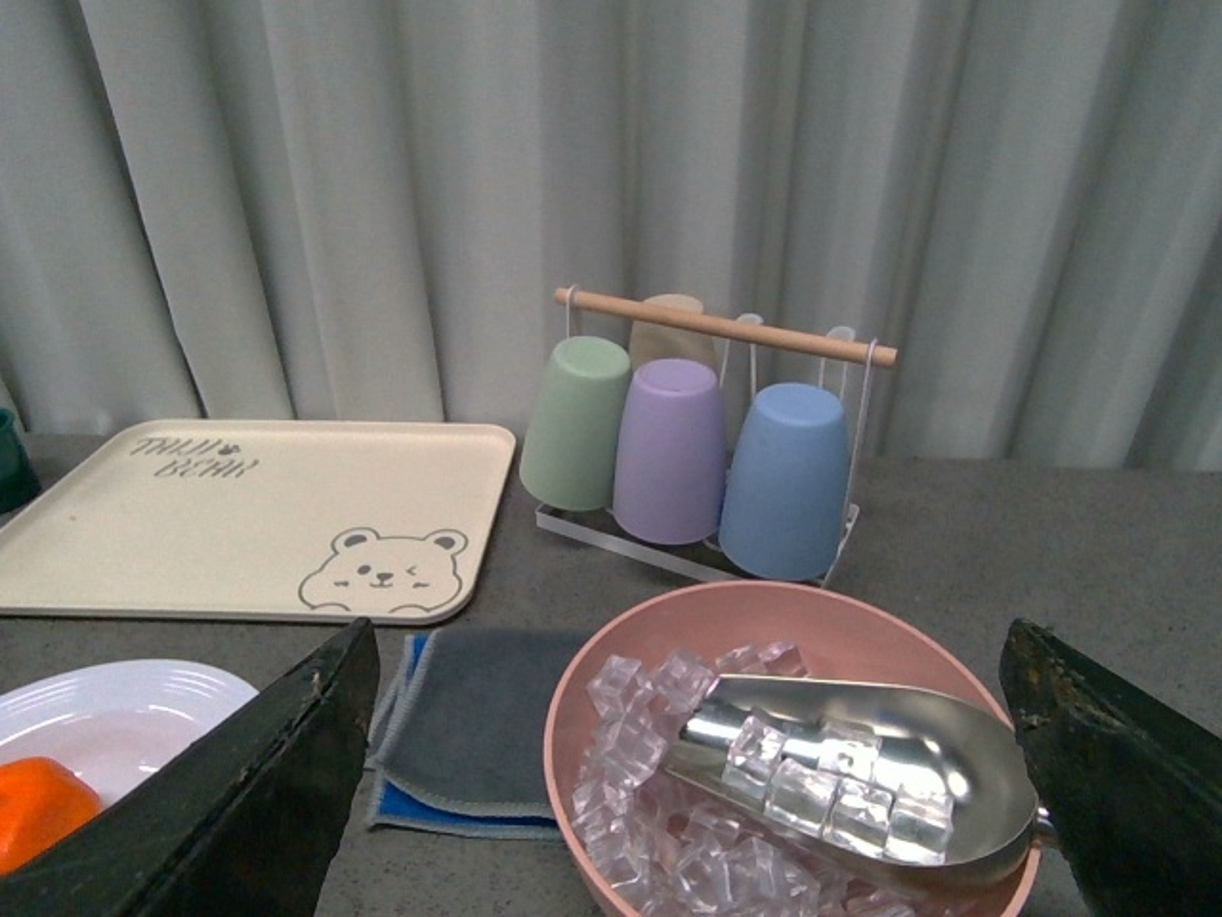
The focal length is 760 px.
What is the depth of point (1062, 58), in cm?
55.0
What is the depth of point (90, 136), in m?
0.601
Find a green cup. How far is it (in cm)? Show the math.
Pixel: (566, 469)
Opposite edges: (561, 509), (587, 337)
Size in pixels = √((587 - 561)² + (509 - 337)²) = 174 px
True size ≈ 12.2 cm
Depth = focal length × true size / size in pixels = 760 × 12.2 / 174 = 53.3 cm
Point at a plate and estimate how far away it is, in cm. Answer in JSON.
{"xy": [111, 721], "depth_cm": 42.2}
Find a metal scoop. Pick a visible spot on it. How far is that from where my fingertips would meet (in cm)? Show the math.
Where the fingertips would meet: pixel (671, 638), depth ≈ 10.0 cm
Metal scoop: pixel (944, 740), depth ≈ 31.1 cm
Ahead = object depth - fingertip depth = 31.1 - 10.0 = 21.1 cm
Right of the fingertips ≈ 12.9 cm
Down from the fingertips ≈ 9.0 cm
Distance = √(ahead² + right² + down²) = √(21.1² + 12.9² + 9.0²) = 26.3 cm
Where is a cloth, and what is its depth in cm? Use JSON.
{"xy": [455, 736], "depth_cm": 42.3}
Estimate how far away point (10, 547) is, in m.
0.590
